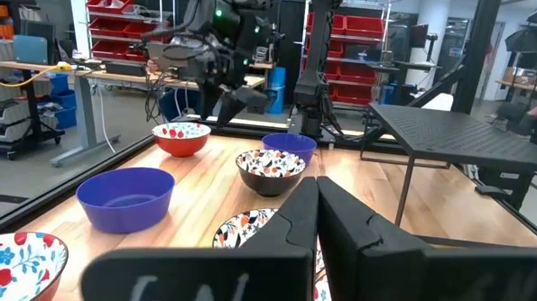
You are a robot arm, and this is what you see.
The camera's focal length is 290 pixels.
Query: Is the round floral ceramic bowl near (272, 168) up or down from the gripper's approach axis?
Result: Down.
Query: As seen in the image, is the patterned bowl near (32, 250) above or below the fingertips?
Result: Below.
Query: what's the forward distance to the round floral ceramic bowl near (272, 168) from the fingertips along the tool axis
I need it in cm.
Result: Approx. 39.6 centimetres.
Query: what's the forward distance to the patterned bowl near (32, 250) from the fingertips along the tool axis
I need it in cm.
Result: Approx. 12.7 centimetres.
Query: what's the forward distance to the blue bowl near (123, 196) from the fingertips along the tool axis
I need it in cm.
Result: Approx. 28.6 centimetres.
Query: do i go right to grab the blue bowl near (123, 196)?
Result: No.
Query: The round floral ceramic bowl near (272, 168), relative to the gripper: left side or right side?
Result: Left.
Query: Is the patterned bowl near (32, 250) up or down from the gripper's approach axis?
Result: Down.
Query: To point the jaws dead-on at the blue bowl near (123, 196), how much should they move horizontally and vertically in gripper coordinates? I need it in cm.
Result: 26.5 centimetres to the left, 17.3 centimetres down.
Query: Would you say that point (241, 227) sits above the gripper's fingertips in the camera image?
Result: No.
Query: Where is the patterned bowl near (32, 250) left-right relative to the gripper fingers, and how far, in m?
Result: 0.257 metres to the left.
